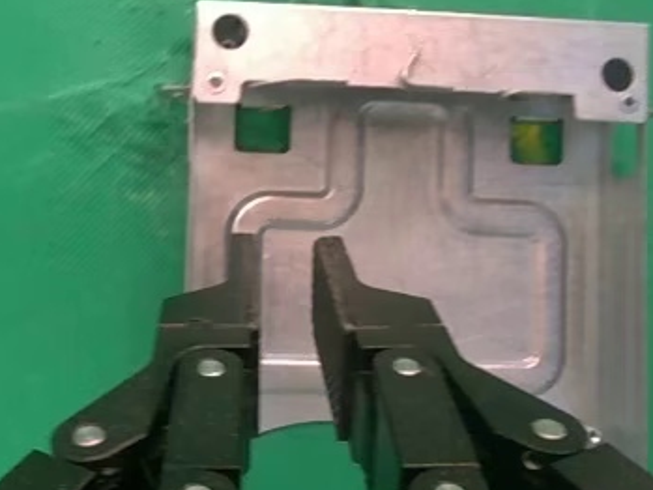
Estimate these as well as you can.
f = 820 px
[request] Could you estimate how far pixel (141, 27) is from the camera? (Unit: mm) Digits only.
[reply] 191
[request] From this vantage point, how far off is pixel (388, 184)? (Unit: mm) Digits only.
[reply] 178
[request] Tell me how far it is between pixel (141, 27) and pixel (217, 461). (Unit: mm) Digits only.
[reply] 129
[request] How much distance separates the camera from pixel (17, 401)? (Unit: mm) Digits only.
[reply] 178
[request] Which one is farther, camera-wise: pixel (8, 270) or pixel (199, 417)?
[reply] pixel (8, 270)
